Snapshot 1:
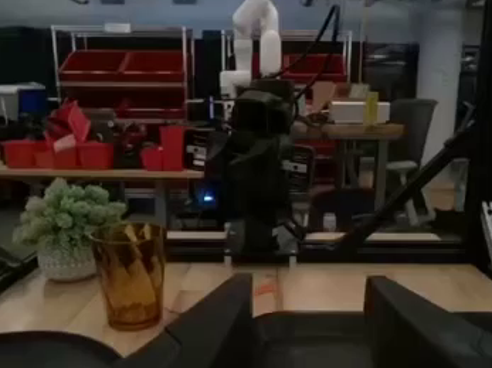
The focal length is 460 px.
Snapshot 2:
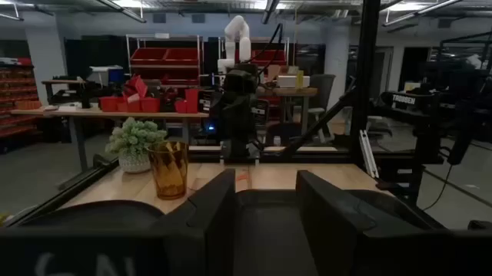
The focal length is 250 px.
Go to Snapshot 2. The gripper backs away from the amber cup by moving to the right.
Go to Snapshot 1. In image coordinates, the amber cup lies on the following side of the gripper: left.
